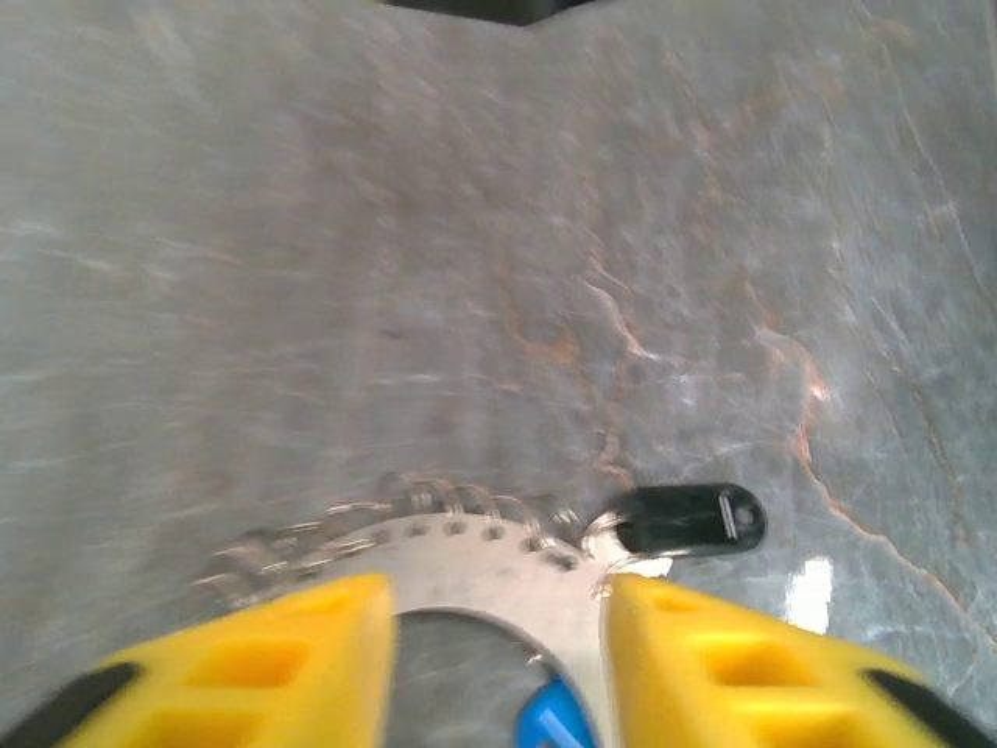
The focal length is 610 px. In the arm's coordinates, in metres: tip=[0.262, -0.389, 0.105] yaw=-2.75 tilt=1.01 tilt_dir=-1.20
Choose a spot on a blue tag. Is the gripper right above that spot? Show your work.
Blue tag: at (553, 723)
Where the gripper would land: (495, 672)
Error right in the image ≈ 0.015 m
Error up in the image ≈ -0.013 m
Image right, in the arm's axes = (cos(yaw), sin(yaw)) = (cos(-2.75), sin(-2.75)) = (-0.924, -0.382)
Image up, in the arm's axes = (-sin(yaw), cos(yaw)) = (0.382, -0.924)
Move = error right × image right + error up × image up = 0.015 × (-0.924, -0.382) + (-0.013) × (0.382, -0.924) = (-0.019, 0.006) m
New position = tip + move = (0.262, -0.389) + (-0.019, 0.006) = (0.243, -0.383) m
Distance to move = √((-0.019)² + 0.006²) = 0.01992 m
Lined up (within 0.02 m)? 0.01992 < 0.02, so yes
